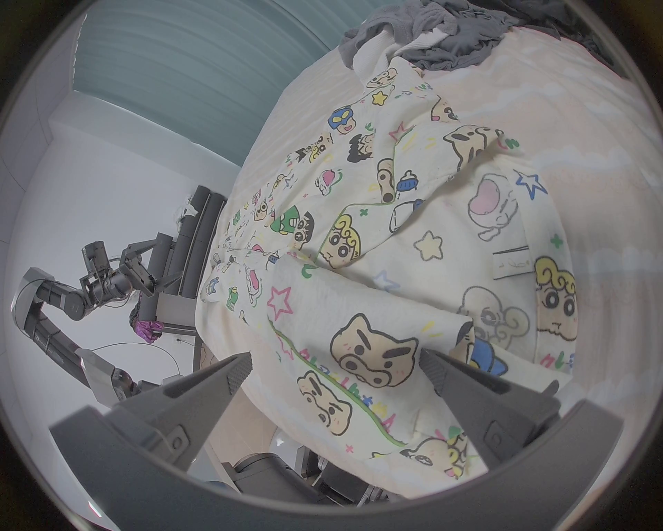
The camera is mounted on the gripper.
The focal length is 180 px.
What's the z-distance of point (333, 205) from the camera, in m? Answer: 0.175
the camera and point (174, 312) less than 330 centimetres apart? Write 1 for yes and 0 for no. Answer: 1
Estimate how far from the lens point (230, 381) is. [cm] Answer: 6.5
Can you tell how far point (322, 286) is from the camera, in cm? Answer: 11.5
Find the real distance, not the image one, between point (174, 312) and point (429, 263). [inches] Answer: 93.1
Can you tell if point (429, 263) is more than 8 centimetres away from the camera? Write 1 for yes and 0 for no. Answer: 1
